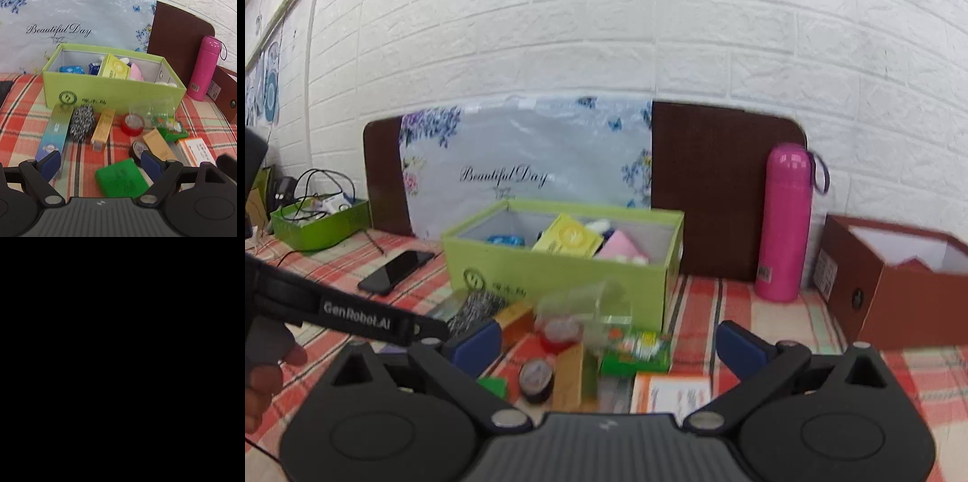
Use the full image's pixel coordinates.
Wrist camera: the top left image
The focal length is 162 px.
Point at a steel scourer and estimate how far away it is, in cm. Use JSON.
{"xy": [82, 124], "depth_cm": 26.2}
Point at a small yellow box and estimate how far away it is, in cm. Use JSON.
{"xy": [103, 129], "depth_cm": 26.3}
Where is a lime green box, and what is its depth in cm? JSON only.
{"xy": [113, 94], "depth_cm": 29.6}
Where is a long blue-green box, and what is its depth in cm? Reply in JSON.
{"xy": [56, 131], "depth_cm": 25.5}
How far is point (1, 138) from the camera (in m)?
0.25
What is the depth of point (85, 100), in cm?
30.7
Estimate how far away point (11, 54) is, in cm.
39.2
